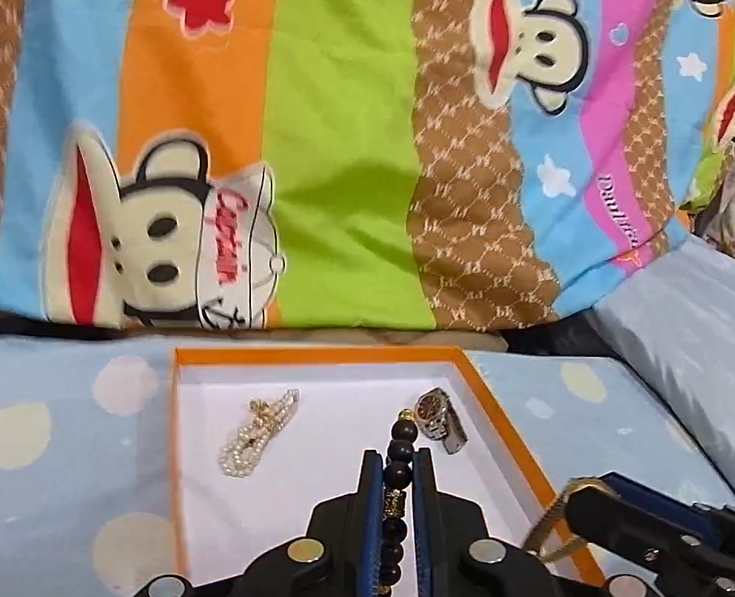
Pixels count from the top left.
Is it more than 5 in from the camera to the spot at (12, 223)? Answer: yes
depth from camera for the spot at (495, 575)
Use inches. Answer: 2.5 in
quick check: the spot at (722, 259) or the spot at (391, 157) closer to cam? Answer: the spot at (391, 157)
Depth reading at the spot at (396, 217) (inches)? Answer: 17.4 in
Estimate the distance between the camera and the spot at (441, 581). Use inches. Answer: 2.6 in
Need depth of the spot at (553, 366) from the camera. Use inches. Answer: 15.4 in
